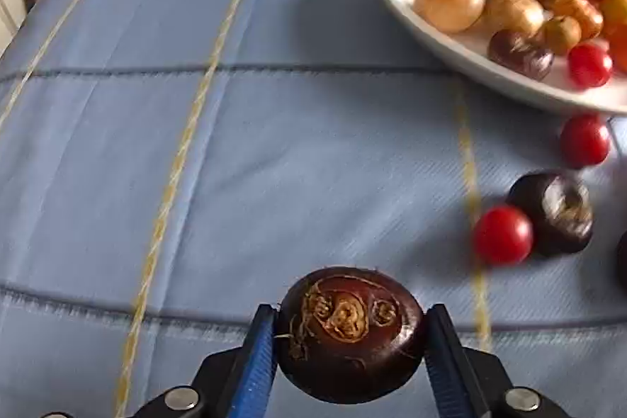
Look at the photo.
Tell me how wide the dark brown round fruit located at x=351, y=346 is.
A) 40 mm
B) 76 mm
A

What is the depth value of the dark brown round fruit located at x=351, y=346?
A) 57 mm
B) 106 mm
B

